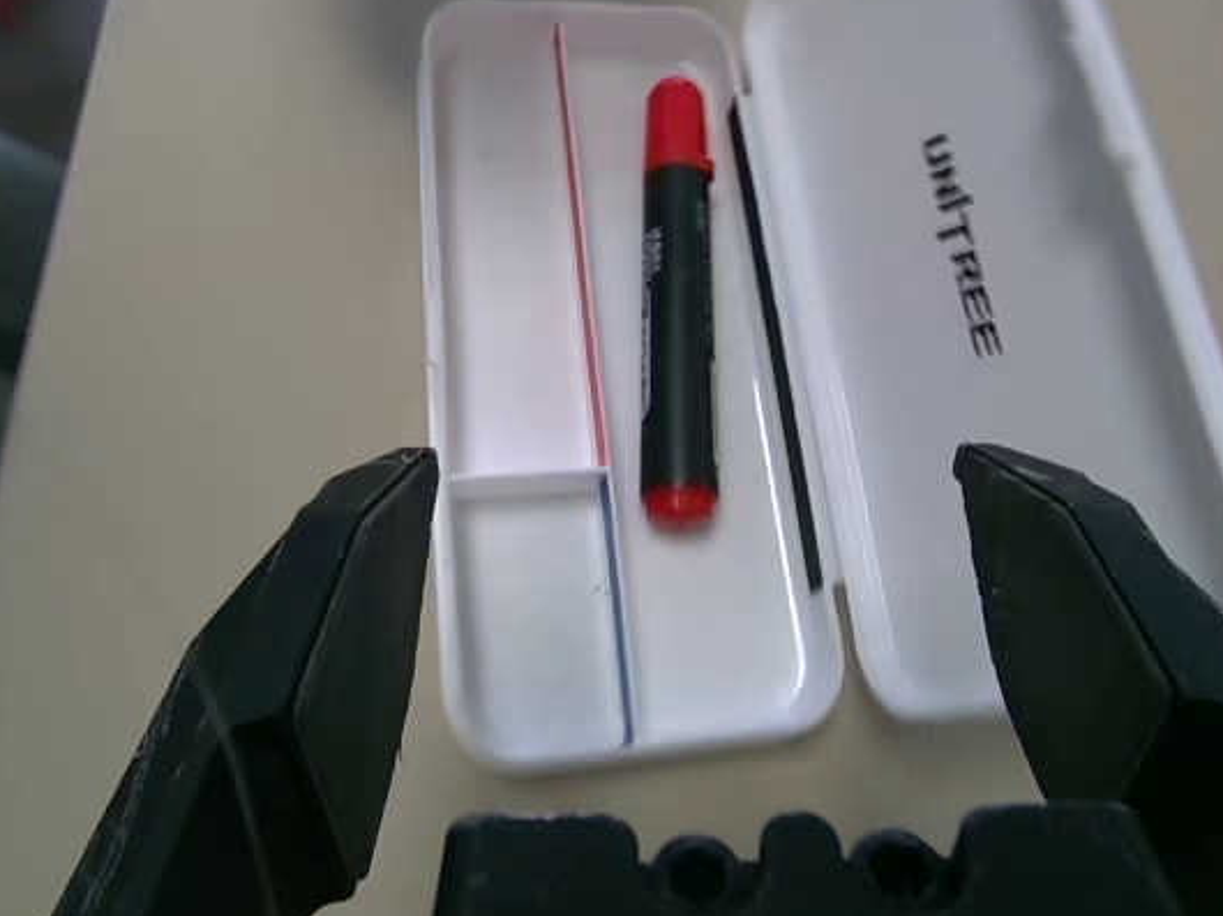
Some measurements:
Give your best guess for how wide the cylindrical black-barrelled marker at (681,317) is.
0.017 metres
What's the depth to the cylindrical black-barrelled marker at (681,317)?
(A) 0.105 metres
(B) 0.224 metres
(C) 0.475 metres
B
